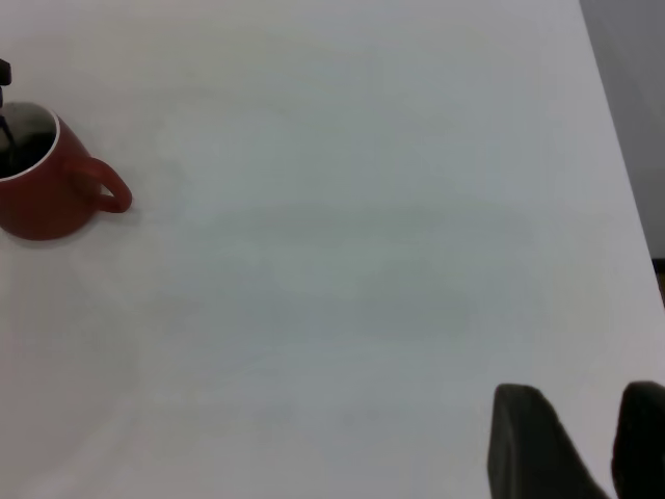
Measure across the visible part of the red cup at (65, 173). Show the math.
True size ≈ 9.2 cm
Edge pixels: (65, 125), (65, 235)
Size in pixels = 235 − 125 = 110 px
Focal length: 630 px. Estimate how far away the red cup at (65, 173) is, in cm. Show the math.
Depth = focal length × true size ÷ size in pixels = 630 × 9.2 ÷ 110 = 52.7 cm
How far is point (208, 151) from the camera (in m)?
0.580
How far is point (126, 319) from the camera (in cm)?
50.1
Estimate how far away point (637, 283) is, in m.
0.521
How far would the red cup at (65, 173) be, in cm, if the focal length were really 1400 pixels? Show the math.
Depth = focal length × true size ÷ size in pixels = 1400 × 9.2 ÷ 110 = 117.1 cm
